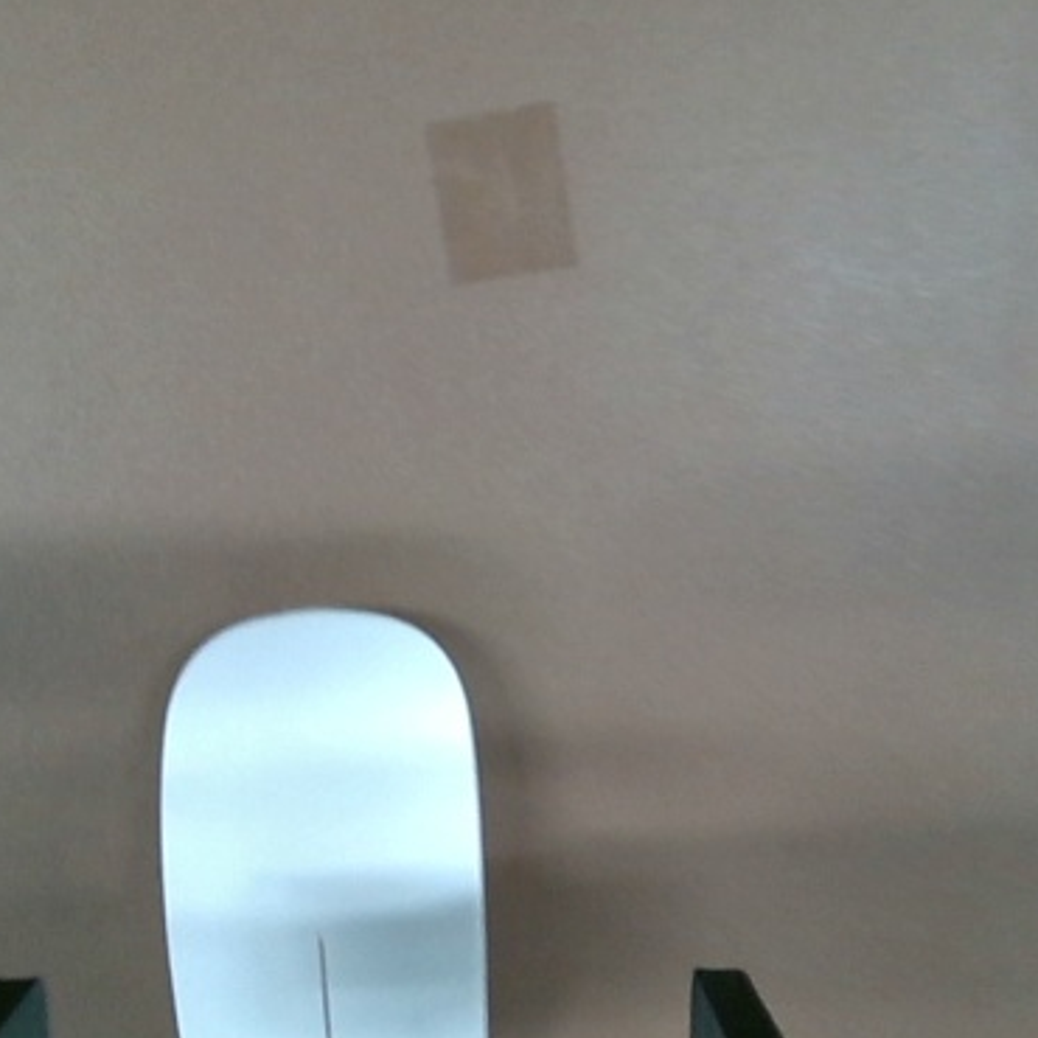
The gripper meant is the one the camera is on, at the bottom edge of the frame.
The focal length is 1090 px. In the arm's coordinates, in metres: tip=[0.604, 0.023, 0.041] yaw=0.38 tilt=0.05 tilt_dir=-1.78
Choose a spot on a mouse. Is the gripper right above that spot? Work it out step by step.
Mouse: at (318, 882)
Going straight down, the gripper lands at: (392, 900)
Gap right in the picture ≈ -0.014 m
Gap up in the picture ≈ 0.003 m
Picture right, in the arm's axes = (cos(yaw), sin(yaw)) = (cos(0.38), sin(0.38)) = (0.929, 0.371)
Picture up, in the arm's axes = (-sin(yaw), cos(yaw)) = (-0.371, 0.929)
Move = gap right × picture right + gap up × picture up = -0.014 × (0.929, 0.371) + 0.003 × (-0.371, 0.929) = (-0.014, -0.002) m
Target = tip + move = (0.604, 0.023) + (-0.014, -0.002) = (0.590, 0.021) m
Distance to move = √((-0.014)² + (-0.002)²) = 0.014 m
Lined up (within 0.02 m)? 0.014 < 0.02, so yes
